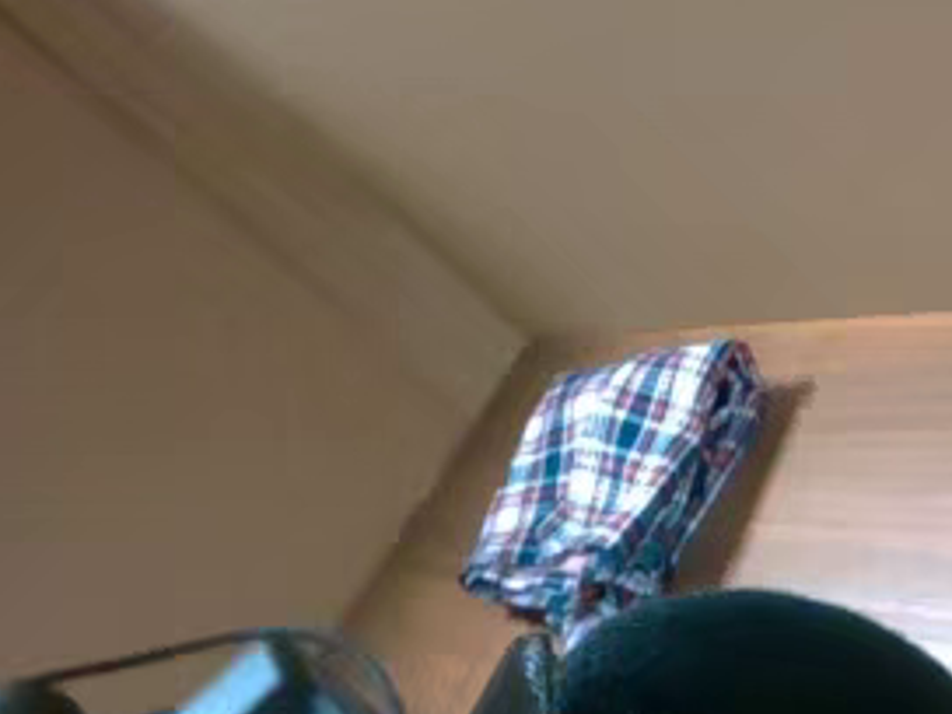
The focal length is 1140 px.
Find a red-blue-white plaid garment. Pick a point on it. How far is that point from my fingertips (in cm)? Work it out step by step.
Where the fingertips would meet: pixel (609, 691), depth ≈ 9.5 cm
Red-blue-white plaid garment: pixel (642, 421), depth ≈ 81.5 cm
Ahead = object depth - fingertip depth = 81.5 - 9.5 = 72.0 cm
Right of the fingertips ≈ 2.2 cm
Down from the fingertips ≈ 7.1 cm
Distance = sqrt(ahead^2 + right^2 + down^2) = sqrt(72.0^2 + 2.2^2 + 7.1^2) = 72.4 cm
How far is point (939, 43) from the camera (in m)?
0.580
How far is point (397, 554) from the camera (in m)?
1.088
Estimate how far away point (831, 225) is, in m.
0.759
